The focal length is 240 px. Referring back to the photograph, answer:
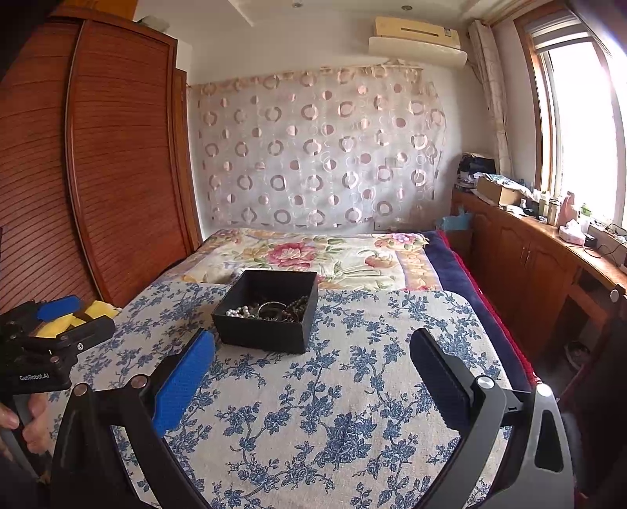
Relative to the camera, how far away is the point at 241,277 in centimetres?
39.1

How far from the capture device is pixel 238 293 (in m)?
0.38

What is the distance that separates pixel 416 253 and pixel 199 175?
2.09 m

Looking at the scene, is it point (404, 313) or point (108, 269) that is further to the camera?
point (108, 269)

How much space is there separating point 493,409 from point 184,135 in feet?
8.40

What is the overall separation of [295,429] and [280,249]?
1.18m

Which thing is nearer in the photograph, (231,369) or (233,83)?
(231,369)

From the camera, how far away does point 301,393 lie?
25.1cm

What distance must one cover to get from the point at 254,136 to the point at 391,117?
3.997 feet

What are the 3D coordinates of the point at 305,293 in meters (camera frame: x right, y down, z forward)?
(-0.011, 0.050, 0.406)

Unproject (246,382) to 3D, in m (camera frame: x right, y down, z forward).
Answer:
(-0.081, 0.147, 0.267)

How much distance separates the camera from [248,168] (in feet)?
6.75

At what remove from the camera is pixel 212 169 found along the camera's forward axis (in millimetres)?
2084

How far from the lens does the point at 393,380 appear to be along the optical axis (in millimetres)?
256

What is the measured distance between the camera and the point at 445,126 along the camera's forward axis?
5.425 feet

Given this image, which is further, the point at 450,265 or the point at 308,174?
the point at 308,174

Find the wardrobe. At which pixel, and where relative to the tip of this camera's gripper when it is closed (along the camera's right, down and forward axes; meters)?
(118, 157), offset (-0.874, -0.517, 0.611)

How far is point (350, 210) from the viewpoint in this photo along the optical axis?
2.14 metres
